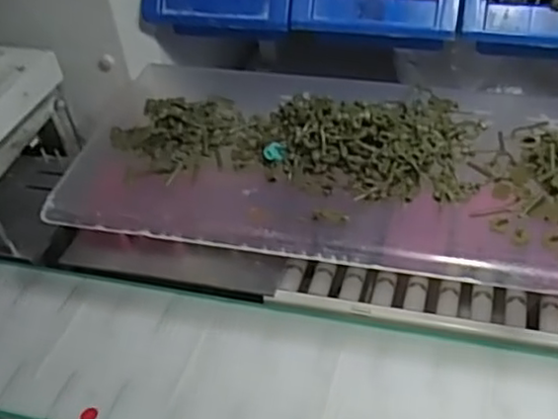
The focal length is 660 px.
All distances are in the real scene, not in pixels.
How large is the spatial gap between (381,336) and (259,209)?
121mm

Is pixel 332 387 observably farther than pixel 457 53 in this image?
No

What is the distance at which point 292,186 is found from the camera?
41.3 cm

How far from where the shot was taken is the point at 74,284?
1.652ft

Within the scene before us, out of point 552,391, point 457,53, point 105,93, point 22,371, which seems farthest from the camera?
point 105,93

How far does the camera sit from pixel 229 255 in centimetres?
52.3

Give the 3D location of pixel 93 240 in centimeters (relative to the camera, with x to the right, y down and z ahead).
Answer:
(-15.0, 2.6, 55.0)

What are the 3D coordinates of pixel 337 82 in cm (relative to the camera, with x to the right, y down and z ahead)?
(4.4, -9.5, 50.0)

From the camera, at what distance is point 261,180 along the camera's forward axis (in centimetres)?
42.1

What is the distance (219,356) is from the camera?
43.7 cm

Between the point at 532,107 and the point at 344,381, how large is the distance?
27.4 centimetres

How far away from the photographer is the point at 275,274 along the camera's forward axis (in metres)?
0.500

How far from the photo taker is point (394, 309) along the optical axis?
0.466 m

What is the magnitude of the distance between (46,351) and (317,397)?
191 millimetres

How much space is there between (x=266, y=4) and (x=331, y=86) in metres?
0.082

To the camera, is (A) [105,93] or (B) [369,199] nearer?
(B) [369,199]

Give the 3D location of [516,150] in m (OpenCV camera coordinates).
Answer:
(0.149, -0.037, 0.409)

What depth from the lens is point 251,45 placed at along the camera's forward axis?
730mm

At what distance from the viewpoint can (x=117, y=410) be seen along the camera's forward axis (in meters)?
0.418

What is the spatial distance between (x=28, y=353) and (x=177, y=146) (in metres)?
0.175

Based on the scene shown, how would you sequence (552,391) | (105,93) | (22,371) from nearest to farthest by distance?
(552,391), (22,371), (105,93)

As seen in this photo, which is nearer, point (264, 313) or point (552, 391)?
point (552, 391)

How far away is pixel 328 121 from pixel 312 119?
0.010m
